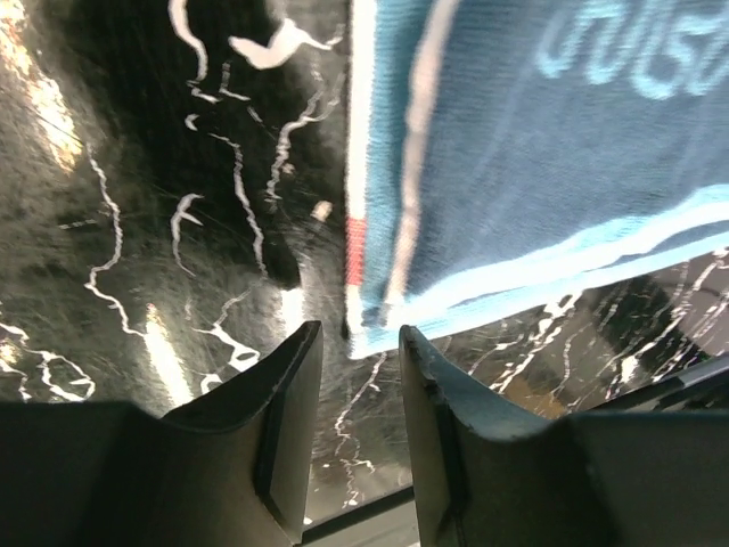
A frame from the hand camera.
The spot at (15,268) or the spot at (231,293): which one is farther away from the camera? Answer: the spot at (231,293)
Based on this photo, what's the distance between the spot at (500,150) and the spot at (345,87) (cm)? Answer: approximately 5.4 cm
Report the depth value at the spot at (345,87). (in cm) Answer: approximately 11.2 cm
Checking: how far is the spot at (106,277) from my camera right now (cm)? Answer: approximately 12.1 cm
